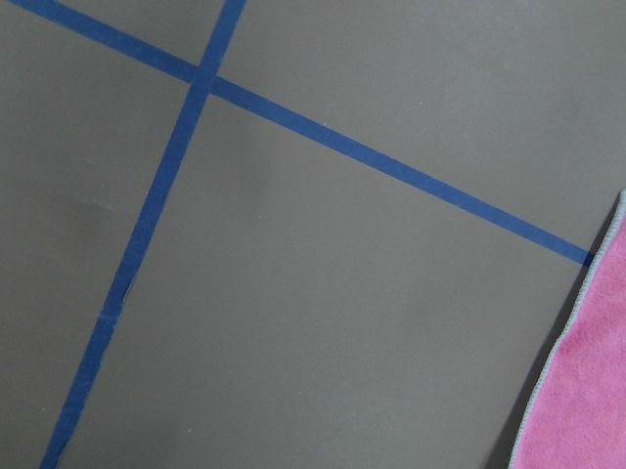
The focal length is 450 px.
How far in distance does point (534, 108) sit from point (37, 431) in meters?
0.351

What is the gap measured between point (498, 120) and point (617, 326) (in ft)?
0.591

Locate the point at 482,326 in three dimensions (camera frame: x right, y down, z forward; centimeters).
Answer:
(11.3, 6.0, 30.3)

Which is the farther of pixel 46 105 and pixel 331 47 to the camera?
pixel 331 47

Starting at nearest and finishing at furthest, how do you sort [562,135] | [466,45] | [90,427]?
[90,427] < [466,45] < [562,135]

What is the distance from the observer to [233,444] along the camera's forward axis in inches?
10.59

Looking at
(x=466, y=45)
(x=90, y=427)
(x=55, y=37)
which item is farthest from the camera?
(x=466, y=45)

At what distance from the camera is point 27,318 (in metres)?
0.235

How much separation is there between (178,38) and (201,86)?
2.7 cm

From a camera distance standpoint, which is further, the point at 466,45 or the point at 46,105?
the point at 466,45

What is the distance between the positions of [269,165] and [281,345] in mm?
106

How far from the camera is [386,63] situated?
268mm

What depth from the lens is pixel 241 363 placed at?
10.44 inches

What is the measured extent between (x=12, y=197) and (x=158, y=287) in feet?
0.279

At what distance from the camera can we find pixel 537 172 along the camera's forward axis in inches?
11.85

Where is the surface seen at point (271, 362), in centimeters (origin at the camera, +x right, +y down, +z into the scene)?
(-2.5, 7.5, 27.0)

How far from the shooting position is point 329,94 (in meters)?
0.262

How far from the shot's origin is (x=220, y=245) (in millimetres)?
256

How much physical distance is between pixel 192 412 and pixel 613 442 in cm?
31.1

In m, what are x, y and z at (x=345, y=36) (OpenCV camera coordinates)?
(0.019, -0.115, 0.260)

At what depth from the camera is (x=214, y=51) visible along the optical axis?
0.244 metres

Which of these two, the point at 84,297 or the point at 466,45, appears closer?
the point at 84,297

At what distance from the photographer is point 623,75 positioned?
1.017 ft
